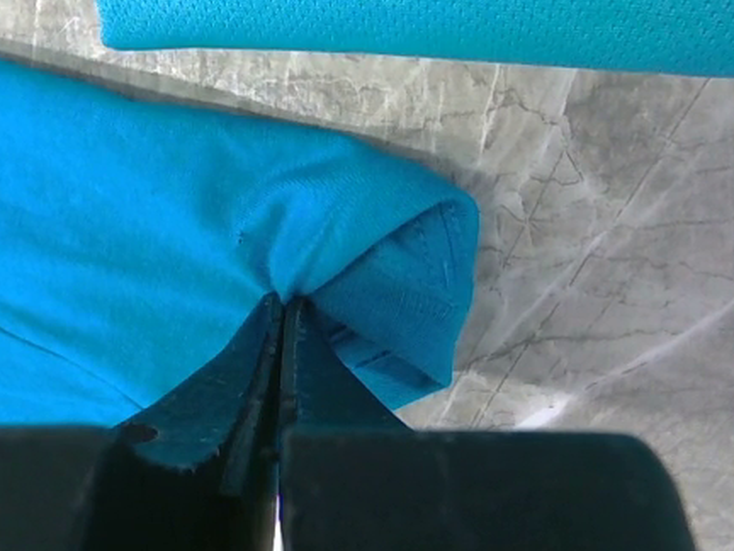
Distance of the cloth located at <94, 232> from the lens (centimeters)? 15.1 centimeters
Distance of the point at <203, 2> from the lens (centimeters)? 9.7 centimeters
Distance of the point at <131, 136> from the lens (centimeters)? 13.6 centimeters
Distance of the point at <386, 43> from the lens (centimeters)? 9.7 centimeters
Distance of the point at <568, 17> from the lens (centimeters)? 8.7 centimeters
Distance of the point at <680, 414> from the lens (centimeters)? 14.5 centimeters
